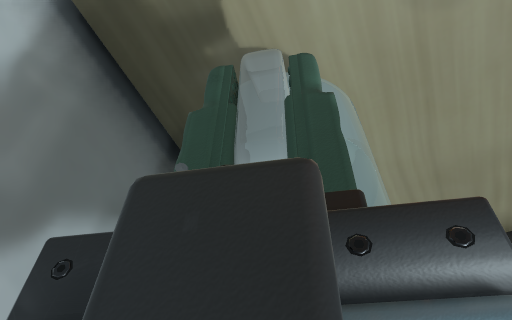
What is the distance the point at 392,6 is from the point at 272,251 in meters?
0.240

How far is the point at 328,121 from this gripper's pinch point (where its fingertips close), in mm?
52

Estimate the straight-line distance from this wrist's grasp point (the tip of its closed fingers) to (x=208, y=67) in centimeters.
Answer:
13.0

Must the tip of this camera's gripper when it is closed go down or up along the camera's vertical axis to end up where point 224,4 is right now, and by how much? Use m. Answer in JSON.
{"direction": "up", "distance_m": 0.072}

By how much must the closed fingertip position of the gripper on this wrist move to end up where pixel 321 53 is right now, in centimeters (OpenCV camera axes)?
(4.3, -4.6, 10.7)

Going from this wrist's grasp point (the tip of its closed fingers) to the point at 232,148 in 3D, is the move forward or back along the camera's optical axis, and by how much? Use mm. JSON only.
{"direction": "back", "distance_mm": 43}

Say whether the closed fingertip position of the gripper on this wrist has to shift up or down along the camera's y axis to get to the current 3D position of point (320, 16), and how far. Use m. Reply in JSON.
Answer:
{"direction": "up", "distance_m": 0.066}

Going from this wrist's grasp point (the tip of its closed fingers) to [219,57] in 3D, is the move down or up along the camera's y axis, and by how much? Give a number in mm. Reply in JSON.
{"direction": "up", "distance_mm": 45}

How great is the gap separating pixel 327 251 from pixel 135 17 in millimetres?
248

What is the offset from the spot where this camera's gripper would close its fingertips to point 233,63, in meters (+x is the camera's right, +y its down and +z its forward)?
(-0.021, -0.041, 0.115)

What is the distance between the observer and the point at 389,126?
304mm

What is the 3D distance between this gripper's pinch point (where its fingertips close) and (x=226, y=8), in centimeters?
11.5

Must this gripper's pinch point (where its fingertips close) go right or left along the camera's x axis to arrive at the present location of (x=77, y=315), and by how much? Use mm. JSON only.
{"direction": "left", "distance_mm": 38}

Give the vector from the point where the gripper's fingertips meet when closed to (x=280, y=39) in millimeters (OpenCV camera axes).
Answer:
(13, -54, 101)

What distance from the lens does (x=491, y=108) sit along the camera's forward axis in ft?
0.950

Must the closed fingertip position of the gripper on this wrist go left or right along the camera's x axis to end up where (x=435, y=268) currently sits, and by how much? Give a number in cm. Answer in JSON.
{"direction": "right", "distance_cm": 2.6}

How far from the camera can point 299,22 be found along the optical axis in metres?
0.248

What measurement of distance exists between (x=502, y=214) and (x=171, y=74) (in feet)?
1.161

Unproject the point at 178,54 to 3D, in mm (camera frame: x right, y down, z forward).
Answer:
(-57, -77, 266)

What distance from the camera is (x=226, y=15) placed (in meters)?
0.246
